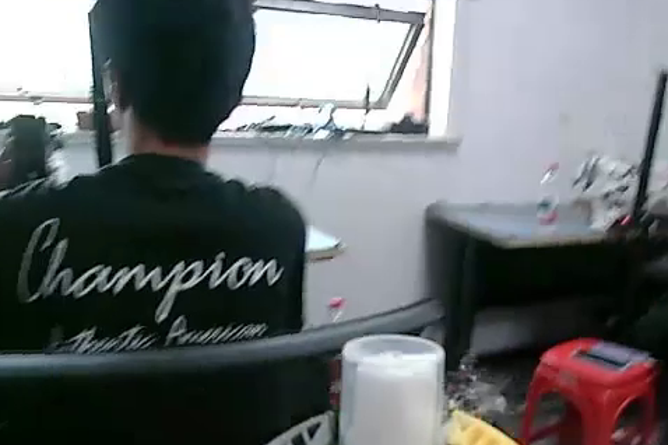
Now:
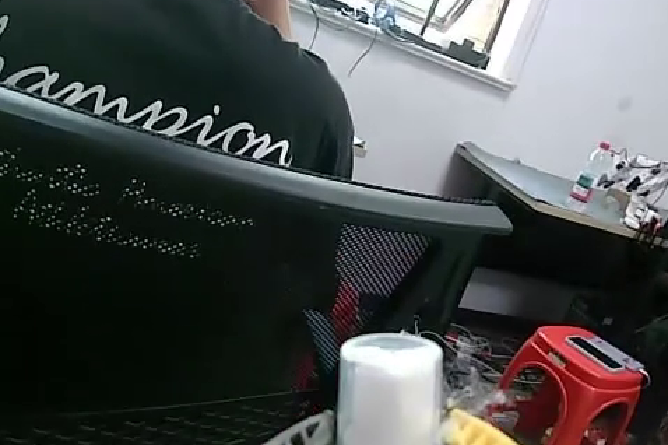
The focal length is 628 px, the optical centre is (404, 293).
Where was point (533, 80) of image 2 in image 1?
[474, 127]
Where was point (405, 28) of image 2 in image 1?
[348, 126]
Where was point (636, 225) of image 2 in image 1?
[604, 228]
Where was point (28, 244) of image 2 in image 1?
[108, 439]
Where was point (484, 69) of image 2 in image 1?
[427, 133]
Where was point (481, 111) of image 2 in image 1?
[436, 172]
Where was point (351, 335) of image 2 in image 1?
hidden
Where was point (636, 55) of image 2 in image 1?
[557, 80]
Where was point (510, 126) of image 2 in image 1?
[467, 177]
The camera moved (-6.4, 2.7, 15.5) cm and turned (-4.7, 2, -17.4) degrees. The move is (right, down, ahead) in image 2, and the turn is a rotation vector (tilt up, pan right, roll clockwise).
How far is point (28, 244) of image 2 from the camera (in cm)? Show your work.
Same point in image 1: (108, 439)
Lens distortion: small
Corrected for the turn = (108, 439) rotated by (4.7, -2, 17.4) degrees = (61, 290)
Parallax in y = 290 - 244 = 46 px
Pixels from centre = 290 - 293 = -3 px
Depth = (focal length * move down - pixels from centre * move ahead) / parallax = (628 * 2.7 - (-3) * 15.5) / 46 = (1695.6 - (-46.5)) / 46 = 1742.1 / 46 = 37.9 cm
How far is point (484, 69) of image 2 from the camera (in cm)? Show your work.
Same point in image 1: (427, 133)
Lens distortion: small
Corrected for the turn = (427, 133) rotated by (4.7, -2, 17.4) degrees = (461, 89)
Parallax in x = 461 - 484 = -23 px
Pixels from centre = 461 - 404 = 57 px
Depth = (focal length * move right - pixels from centre * move ahead) / parallax = (628 * (-6.4) - 57 * 15.5) / (-23) = (-4019.2 - 883.5) / (-23) = -4902.7 / (-23) = 213.2 cm
